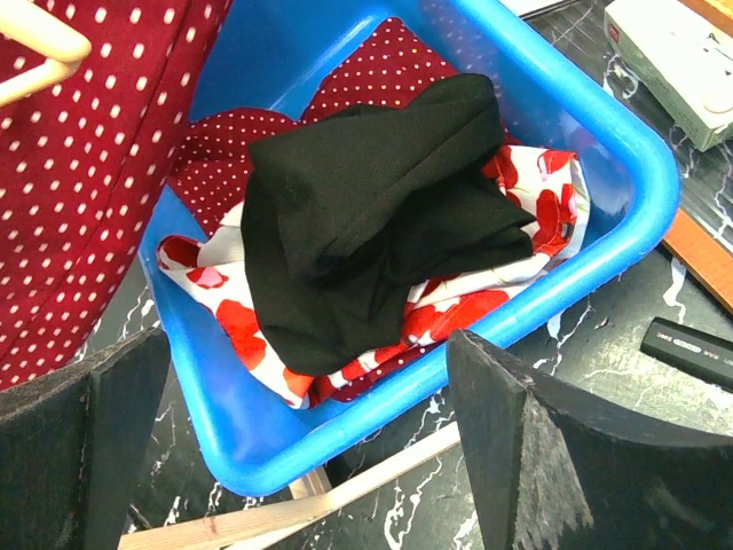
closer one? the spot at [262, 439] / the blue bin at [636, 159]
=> The blue bin at [636, 159].
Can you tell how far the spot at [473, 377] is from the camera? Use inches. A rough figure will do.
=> About 5 inches.
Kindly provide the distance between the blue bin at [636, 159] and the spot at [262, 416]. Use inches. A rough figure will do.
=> About 11 inches.
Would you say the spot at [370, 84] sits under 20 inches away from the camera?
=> Yes.
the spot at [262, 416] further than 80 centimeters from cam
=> No.
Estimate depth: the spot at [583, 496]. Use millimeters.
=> About 73 millimeters.
